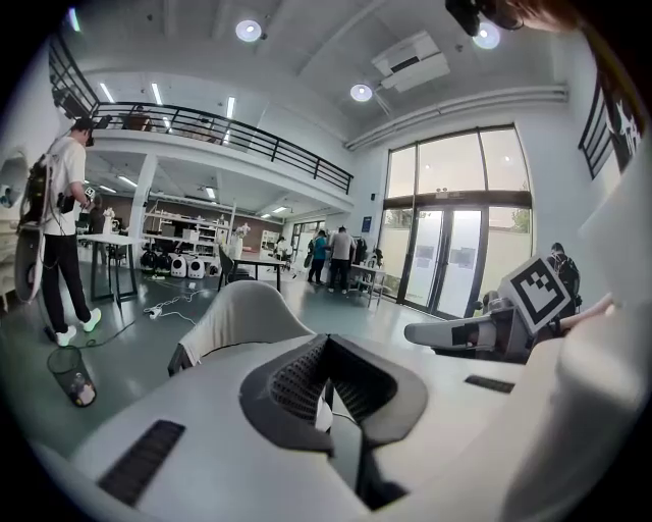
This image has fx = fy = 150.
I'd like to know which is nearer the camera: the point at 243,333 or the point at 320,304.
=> The point at 243,333.
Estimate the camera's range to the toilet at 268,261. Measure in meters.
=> Not in view.
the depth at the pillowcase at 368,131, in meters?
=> Not found.
